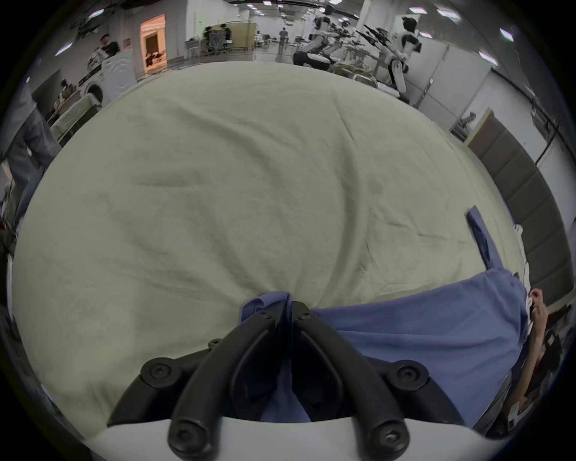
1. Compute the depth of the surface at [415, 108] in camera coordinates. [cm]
202.3 centimeters, roughly.
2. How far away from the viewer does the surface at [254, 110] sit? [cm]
Depth: 20.0 centimeters.
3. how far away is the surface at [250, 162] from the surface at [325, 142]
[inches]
3.7 inches or so.
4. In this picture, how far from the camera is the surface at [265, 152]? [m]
About 0.159 meters from the camera.
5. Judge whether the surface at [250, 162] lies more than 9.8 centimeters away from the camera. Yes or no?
yes
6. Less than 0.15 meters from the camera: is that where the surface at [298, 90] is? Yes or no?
no
